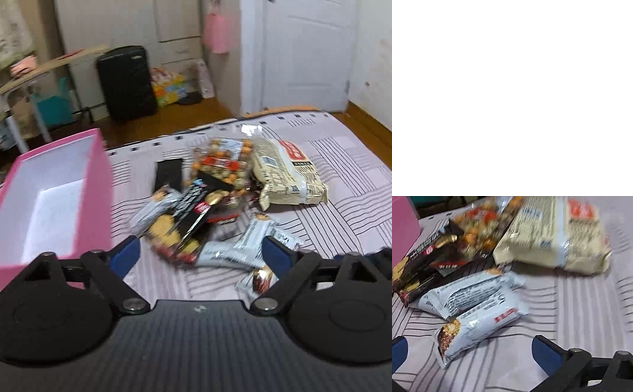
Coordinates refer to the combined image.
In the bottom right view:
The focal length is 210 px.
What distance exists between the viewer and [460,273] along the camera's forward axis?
0.999ft

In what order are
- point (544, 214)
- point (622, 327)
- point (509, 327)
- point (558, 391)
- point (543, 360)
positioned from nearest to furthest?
point (558, 391) → point (543, 360) → point (622, 327) → point (509, 327) → point (544, 214)

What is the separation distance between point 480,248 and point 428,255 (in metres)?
0.07

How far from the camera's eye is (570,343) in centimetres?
19.9

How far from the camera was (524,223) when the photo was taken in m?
0.26

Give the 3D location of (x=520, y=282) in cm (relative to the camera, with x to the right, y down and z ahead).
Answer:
(0.9, -1.4, 25.8)

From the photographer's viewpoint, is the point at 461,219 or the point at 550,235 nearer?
the point at 550,235

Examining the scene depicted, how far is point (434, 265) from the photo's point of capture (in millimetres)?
256

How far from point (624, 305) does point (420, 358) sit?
23.1 cm

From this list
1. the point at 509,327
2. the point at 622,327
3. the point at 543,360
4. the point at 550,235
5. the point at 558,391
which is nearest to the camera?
the point at 558,391

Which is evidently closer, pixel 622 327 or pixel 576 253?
pixel 622 327

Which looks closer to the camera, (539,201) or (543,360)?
(543,360)

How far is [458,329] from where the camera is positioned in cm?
20.2

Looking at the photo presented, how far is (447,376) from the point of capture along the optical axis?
0.20 meters

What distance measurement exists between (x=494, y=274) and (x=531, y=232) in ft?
0.22

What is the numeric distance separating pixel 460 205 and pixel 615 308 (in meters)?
1.76

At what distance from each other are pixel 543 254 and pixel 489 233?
0.262ft

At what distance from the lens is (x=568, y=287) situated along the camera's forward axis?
0.25m

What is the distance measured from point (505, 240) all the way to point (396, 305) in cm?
19.6

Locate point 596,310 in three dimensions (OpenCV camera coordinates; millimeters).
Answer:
(90, 18, 217)

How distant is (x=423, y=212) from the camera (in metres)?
1.51

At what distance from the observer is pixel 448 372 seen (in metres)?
0.20

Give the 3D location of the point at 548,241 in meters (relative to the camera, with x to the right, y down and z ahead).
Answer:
(0.042, -0.060, 0.243)
